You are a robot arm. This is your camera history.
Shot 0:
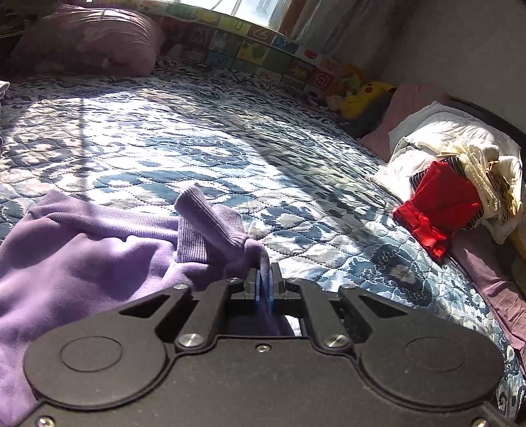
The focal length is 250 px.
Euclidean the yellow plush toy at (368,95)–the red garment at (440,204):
44.1 inches.
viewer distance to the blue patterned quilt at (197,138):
19.4 inches.
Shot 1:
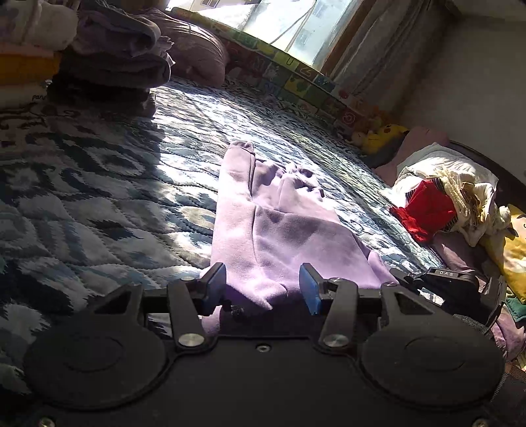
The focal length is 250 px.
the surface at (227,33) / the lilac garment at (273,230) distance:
67.4 inches.
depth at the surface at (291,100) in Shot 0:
56.4 inches.
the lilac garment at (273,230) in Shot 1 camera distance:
10.8 inches.
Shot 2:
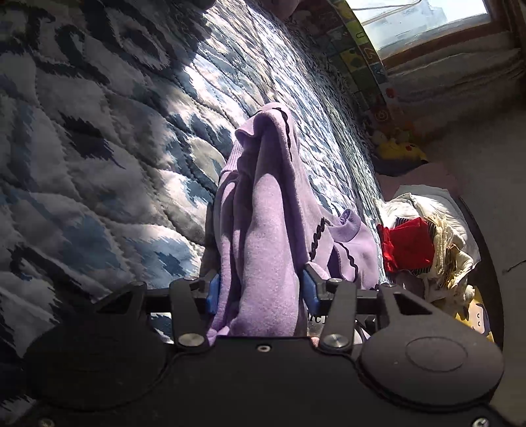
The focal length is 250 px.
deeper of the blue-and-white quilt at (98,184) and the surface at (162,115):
The surface at (162,115).
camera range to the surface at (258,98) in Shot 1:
62.7 inches.
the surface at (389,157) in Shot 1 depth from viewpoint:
61.5 inches.
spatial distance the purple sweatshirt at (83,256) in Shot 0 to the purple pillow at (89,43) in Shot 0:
38.0 inches.
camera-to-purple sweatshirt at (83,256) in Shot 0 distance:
6.3 inches.
